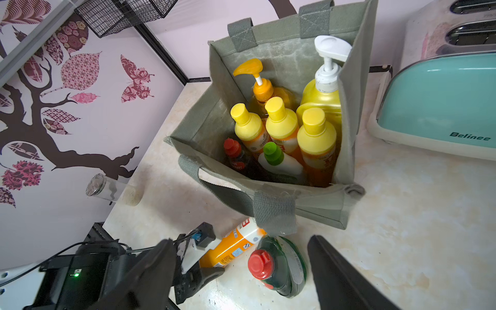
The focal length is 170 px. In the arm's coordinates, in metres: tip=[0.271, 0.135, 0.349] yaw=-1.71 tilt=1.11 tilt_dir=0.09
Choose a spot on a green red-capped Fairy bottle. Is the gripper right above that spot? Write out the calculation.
Green red-capped Fairy bottle: pixel (279, 265)
Spot straight below the gripper: (310, 270)
Gap right in the picture ≈ -0.025 m
Gap up in the picture ≈ 0.000 m
Picture right, in the arm's axes = (cos(yaw), sin(yaw)) = (cos(-1.71), sin(-1.71)) = (-0.139, -0.990)
Picture up, in the arm's axes = (-sin(yaw), cos(yaw)) = (0.990, -0.139)
Move = gap right * picture right + gap up * picture up = -0.025 * (-0.139, -0.990) + 0.000 * (0.990, -0.139) = (0.003, 0.025) m
Target = tip + move = (0.271, 0.135) + (0.003, 0.025) = (0.274, 0.160) m
Distance to move = sqrt(0.003^2 + 0.025^2) = 0.025 m
Lined up (within 0.02 m)? 0.025 >= 0.02, so no
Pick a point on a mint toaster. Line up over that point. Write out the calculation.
Mint toaster: pixel (440, 107)
Spot straight below the gripper: (310, 270)
Gap right in the picture ≈ 0.252 m
Gap up in the picture ≈ 0.199 m
Picture right, in the arm's axes = (cos(yaw), sin(yaw)) = (cos(-1.71), sin(-1.71)) = (-0.139, -0.990)
Picture up, in the arm's axes = (-sin(yaw), cos(yaw)) = (0.990, -0.139)
Move = gap right * picture right + gap up * picture up = 0.252 * (-0.139, -0.990) + 0.199 * (0.990, -0.139) = (0.162, -0.277) m
Target = tip + move = (0.271, 0.135) + (0.162, -0.277) = (0.433, -0.142) m
Distance to move = sqrt(0.162^2 + (-0.277)^2) = 0.321 m
Lined up already (within 0.02 m)? 0.321 >= 0.02, so no
